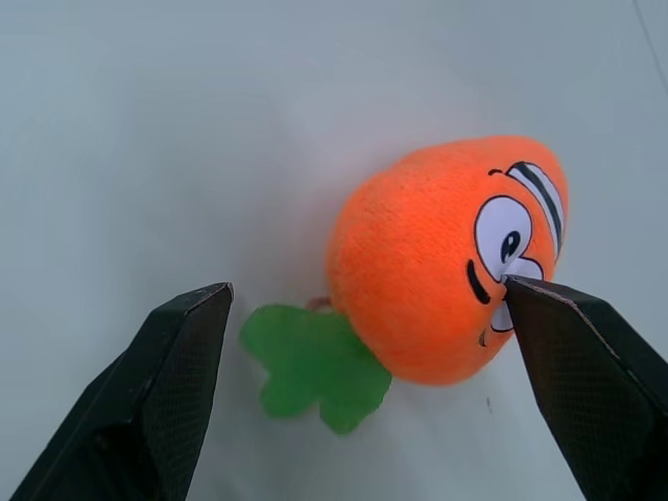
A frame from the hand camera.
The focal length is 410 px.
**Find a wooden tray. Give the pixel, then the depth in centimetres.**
I can't spot any wooden tray.

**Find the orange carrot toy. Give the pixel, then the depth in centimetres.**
445,256, 9 cm

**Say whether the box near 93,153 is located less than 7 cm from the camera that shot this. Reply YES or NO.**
I can't see the box here.

